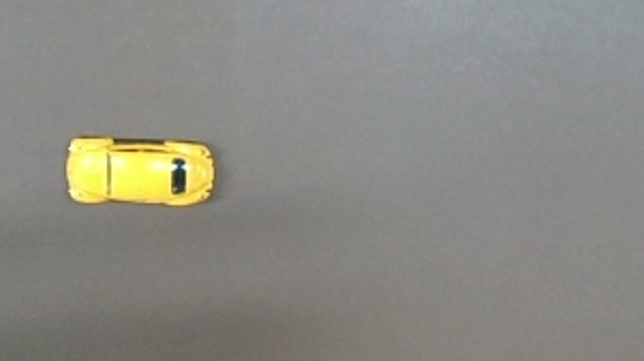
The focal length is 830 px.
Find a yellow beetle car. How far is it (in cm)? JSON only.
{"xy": [172, 174], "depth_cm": 57.7}
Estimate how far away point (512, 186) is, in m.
0.611
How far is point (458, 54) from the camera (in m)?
0.598
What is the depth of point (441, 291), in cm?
62.3
